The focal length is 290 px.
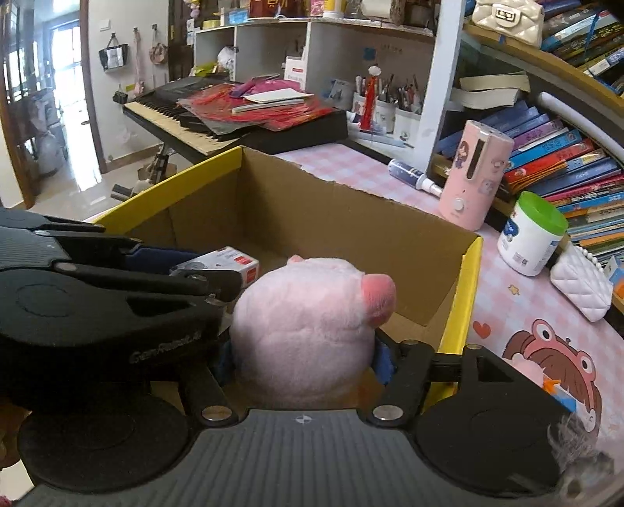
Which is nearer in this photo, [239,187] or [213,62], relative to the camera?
[239,187]

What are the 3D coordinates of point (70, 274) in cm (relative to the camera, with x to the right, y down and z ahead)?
(-7.6, 0.5, 7.4)

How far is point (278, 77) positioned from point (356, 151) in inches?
25.36

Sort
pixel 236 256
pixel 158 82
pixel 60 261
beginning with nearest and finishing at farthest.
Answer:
pixel 60 261 < pixel 236 256 < pixel 158 82

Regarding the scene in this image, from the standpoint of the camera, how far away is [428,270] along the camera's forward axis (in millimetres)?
229

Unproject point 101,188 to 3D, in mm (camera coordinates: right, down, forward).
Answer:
(-1588, -557, 1869)

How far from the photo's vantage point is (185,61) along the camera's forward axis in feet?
5.531

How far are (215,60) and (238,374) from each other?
4.787 feet

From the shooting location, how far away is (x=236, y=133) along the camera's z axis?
549 mm

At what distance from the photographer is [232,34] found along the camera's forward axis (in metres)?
1.039

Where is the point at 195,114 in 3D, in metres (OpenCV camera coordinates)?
(-0.241, -0.332, 0.578)

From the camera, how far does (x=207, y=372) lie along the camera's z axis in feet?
0.249

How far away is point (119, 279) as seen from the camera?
84 mm

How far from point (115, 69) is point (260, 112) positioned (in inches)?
82.53

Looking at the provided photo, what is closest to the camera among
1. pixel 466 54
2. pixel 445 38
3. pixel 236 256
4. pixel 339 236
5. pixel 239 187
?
pixel 236 256

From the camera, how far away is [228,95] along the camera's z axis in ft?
2.195

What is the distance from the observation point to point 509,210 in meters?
0.427

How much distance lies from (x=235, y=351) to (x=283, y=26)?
1202 mm

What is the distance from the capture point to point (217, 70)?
3.520 ft

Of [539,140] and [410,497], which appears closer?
[410,497]

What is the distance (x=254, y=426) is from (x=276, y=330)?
48 millimetres

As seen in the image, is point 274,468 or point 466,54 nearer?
point 274,468

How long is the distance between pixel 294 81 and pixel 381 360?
2.777ft
